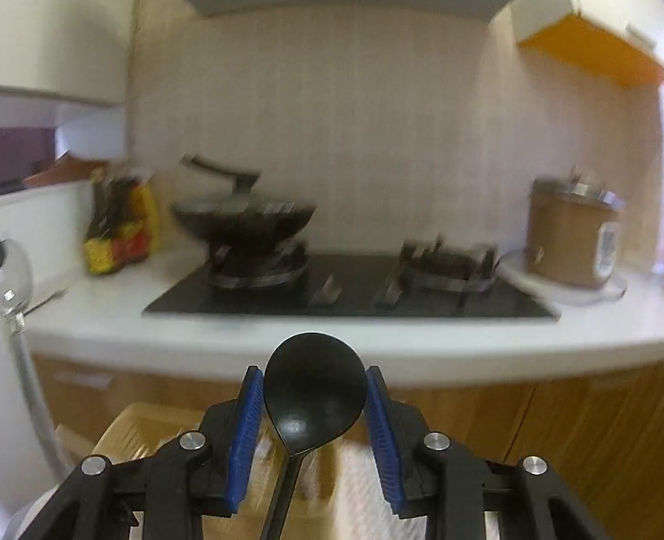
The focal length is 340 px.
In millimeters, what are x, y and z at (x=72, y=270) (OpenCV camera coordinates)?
(-659, -13, 674)

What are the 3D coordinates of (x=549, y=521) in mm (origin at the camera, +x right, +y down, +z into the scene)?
(48, 52, 45)

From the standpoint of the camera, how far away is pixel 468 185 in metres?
0.923

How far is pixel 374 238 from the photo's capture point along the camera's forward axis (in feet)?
3.213

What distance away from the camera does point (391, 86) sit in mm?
850

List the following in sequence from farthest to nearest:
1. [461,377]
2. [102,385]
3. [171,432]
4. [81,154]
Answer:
1. [81,154]
2. [102,385]
3. [461,377]
4. [171,432]

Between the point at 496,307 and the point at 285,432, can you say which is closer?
the point at 285,432

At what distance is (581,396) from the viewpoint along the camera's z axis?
0.451 m

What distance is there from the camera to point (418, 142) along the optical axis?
89.7cm

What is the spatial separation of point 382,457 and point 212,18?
1.161m

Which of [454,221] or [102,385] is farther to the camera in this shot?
[454,221]

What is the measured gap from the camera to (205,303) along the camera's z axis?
1.805ft

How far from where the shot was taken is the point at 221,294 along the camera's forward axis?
59.4 cm

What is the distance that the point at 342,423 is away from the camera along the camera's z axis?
10.7cm

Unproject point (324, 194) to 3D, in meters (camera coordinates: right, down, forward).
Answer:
(-0.021, -0.215, 0.948)

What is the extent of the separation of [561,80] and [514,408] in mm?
1040

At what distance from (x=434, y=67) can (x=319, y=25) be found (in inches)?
13.96

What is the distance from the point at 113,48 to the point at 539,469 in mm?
1218

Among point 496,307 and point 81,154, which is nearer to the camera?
point 496,307

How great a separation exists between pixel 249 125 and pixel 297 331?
2.261 feet

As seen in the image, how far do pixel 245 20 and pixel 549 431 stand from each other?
1283 millimetres

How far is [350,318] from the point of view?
1.644 feet

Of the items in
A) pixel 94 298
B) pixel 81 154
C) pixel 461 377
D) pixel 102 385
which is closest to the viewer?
pixel 461 377
